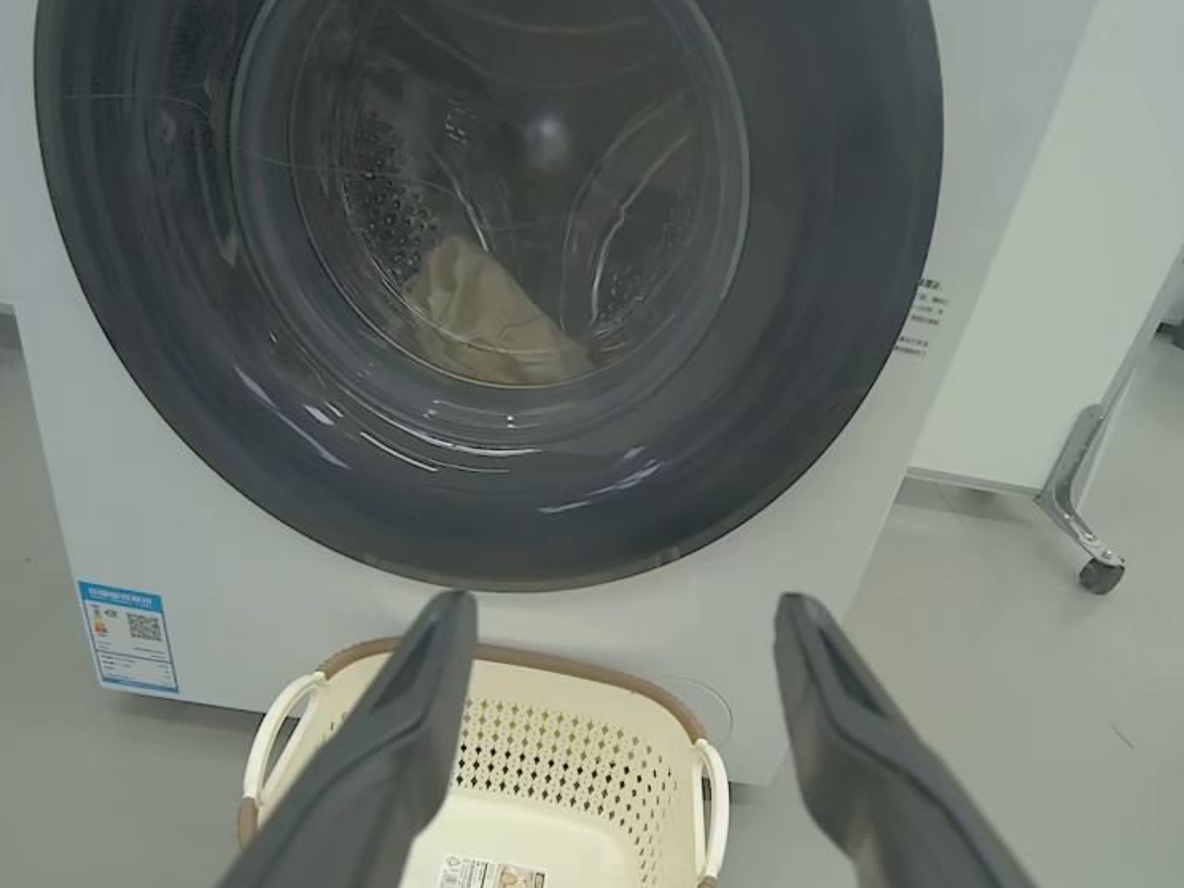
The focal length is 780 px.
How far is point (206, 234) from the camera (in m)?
0.450
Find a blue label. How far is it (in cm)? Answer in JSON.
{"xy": [124, 613], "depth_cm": 60.3}
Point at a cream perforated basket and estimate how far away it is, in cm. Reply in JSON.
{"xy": [584, 756], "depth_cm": 63.2}
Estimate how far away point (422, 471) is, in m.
0.505
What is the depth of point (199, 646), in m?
0.618
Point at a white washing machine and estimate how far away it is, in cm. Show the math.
Pixel: (330, 164)
Opposite edges: (29, 364), (946, 364)
Size in pixels = 946 - 29 = 917 px
Actual size ≈ 59.2 cm
Distance = focal length * actual size / size in pixels = 780 * 59.2 / 917 = 50.4 cm
